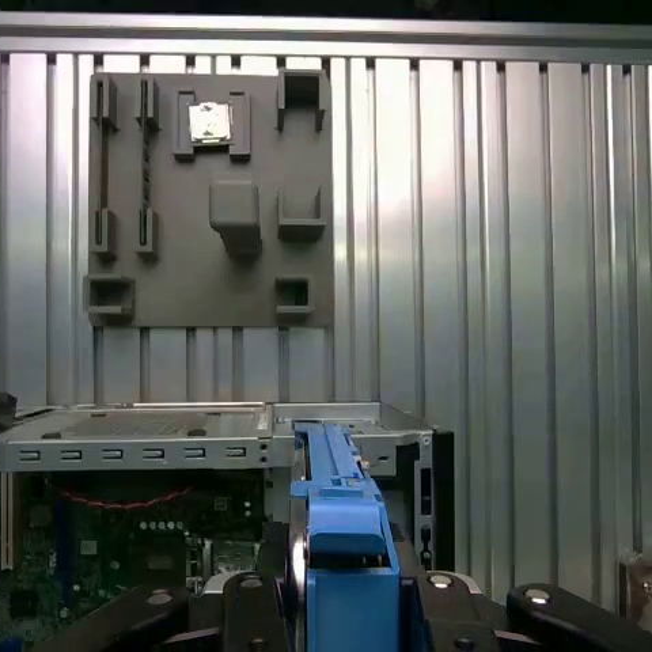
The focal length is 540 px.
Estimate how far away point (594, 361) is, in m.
0.484
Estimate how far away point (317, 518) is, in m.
0.130
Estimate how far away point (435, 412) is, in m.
0.475
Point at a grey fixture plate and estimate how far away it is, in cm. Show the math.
Location: (184, 279)
Opposite edges: (206, 75), (209, 324)
Size in pixels = sqrt((209 - 206)^2 + (324 - 75)^2) = 249 px
True size ≈ 21.5 cm
Depth = focal length * true size / size in pixels = 540 * 21.5 / 249 = 46.6 cm
